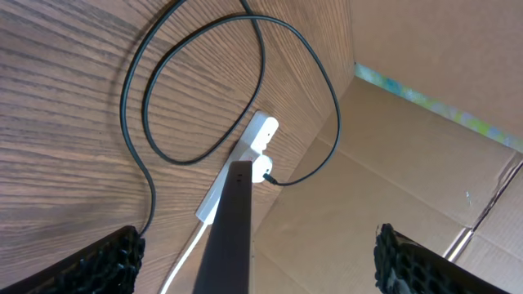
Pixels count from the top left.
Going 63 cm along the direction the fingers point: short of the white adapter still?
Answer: nope
